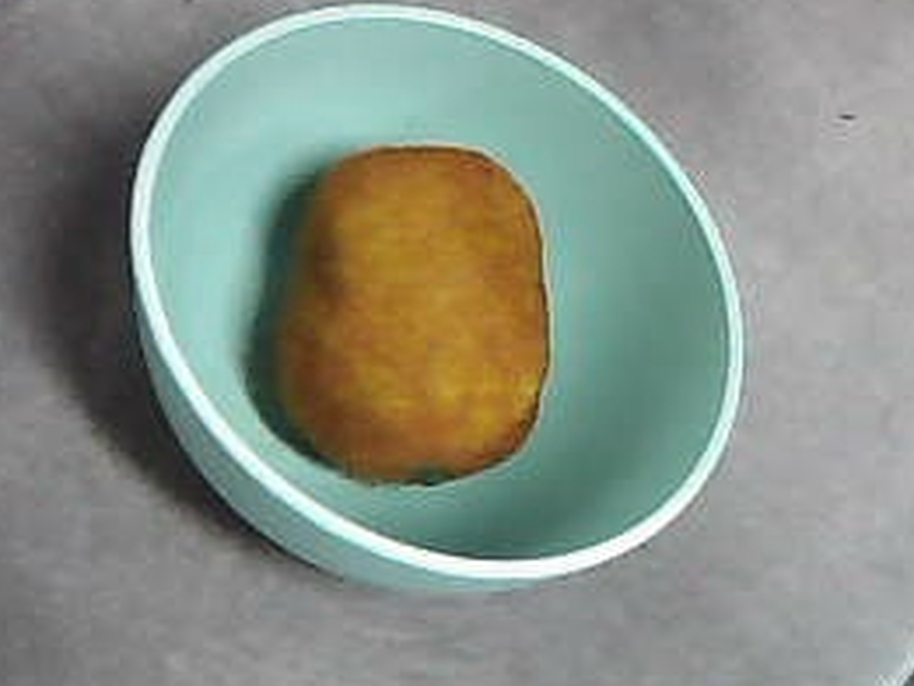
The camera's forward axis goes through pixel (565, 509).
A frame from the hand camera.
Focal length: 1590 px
### Give me the signed offset of the golden fruit from the camera along each of the axes x right, y forward, z up, in cm.
(-2.8, 30.5, 3.8)

